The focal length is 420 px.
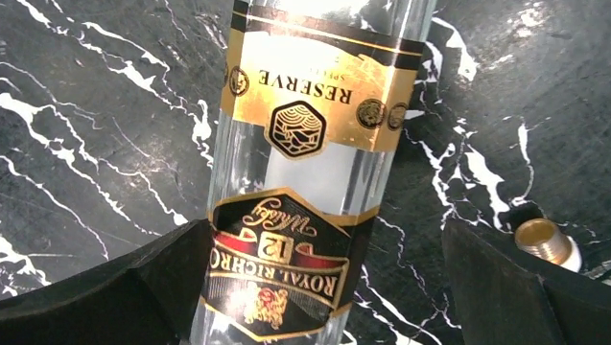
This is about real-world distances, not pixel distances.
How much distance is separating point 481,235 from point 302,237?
6.2cm

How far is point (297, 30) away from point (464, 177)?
0.392 feet

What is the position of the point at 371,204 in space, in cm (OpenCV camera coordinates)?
(2.4, 1.1, 14.7)

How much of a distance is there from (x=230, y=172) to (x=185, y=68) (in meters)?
0.08

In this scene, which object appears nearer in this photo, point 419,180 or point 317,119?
point 317,119

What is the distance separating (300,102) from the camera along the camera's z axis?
0.13 m

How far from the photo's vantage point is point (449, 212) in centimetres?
20.9

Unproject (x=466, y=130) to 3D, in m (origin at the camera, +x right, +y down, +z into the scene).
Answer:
(0.076, -0.020, 0.191)

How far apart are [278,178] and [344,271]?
44 millimetres

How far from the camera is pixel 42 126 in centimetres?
22.8

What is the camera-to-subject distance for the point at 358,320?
245mm

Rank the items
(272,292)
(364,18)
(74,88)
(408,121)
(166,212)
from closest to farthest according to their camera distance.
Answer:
(364,18) → (272,292) → (408,121) → (74,88) → (166,212)

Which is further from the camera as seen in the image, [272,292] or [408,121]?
[408,121]

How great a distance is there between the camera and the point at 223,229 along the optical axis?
0.512ft

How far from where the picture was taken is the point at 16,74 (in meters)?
0.22

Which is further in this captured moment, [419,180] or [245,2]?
[419,180]

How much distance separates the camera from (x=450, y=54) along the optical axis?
0.590ft

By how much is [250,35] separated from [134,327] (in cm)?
8.6

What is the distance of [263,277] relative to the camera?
16.0 centimetres

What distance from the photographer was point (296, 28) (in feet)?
0.41

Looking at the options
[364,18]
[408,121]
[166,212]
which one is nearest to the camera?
[364,18]

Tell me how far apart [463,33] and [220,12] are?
0.11 metres

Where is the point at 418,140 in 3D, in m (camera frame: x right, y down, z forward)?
(0.055, -0.015, 0.197)
